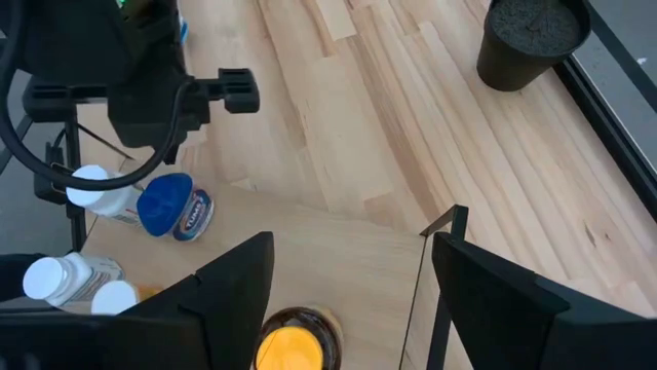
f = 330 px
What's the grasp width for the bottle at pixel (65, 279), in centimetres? 5.4 centimetres
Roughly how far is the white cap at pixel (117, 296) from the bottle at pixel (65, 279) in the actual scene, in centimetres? 5.3 centimetres
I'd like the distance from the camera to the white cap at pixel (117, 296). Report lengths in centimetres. 32.0 centimetres
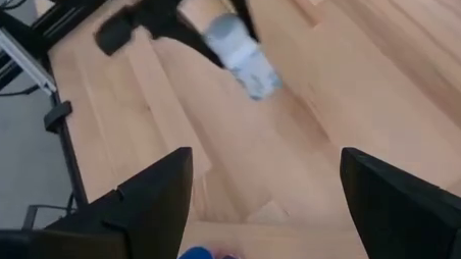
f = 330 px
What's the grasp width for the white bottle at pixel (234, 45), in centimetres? 3.4 centimetres
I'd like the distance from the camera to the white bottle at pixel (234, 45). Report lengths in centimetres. 29.5 centimetres
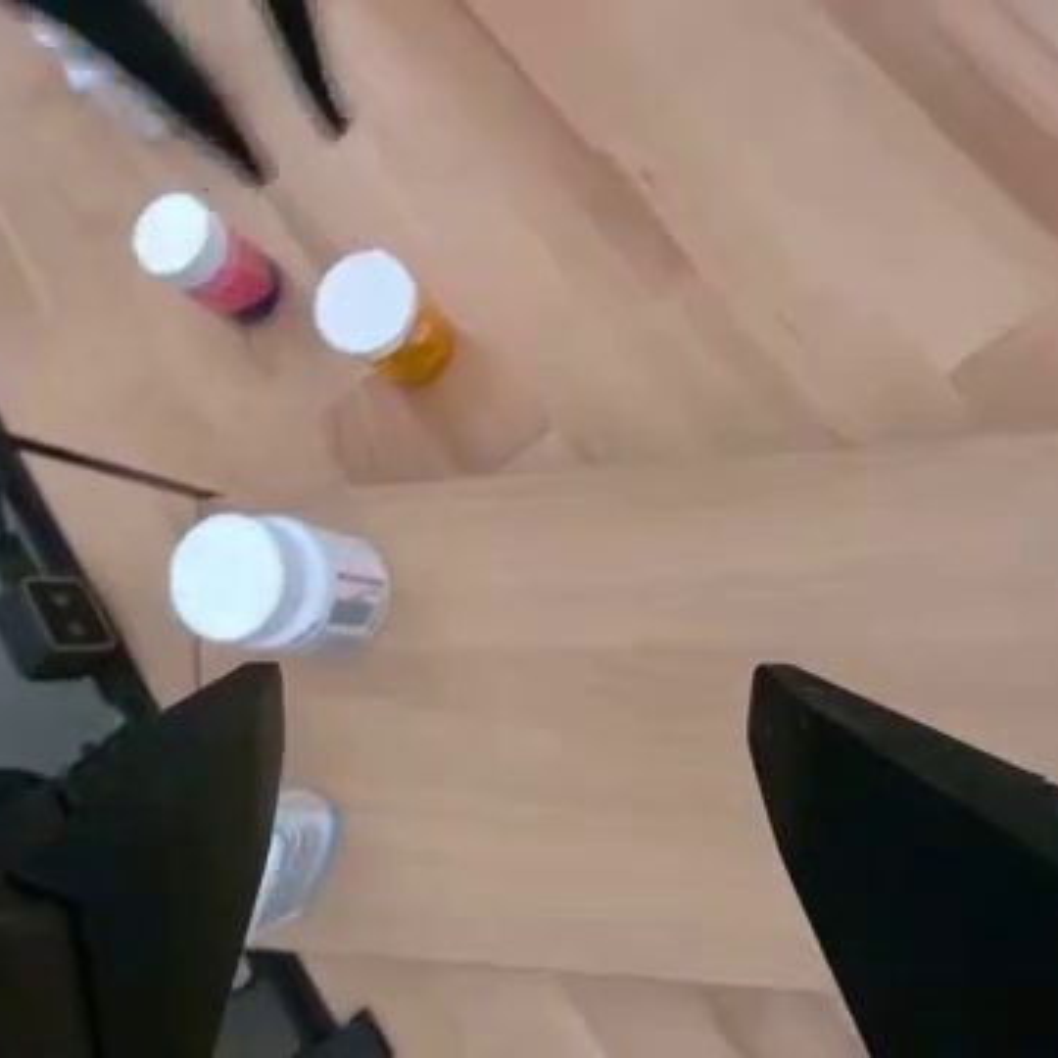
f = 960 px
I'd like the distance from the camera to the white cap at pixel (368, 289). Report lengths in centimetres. 39.8 centimetres
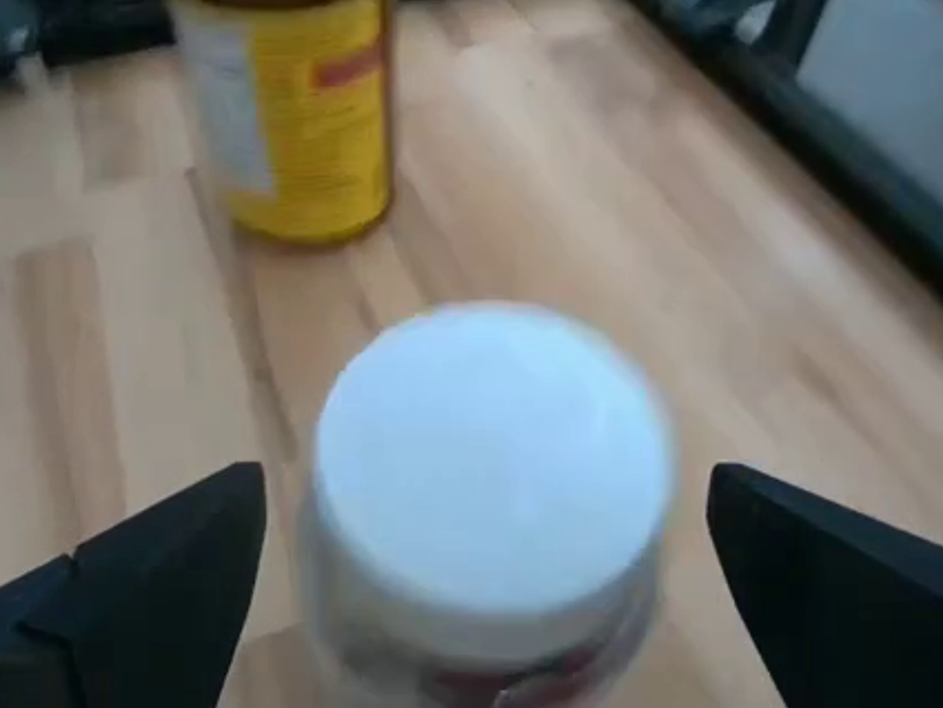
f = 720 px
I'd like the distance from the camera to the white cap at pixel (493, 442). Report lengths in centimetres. 10.1 centimetres
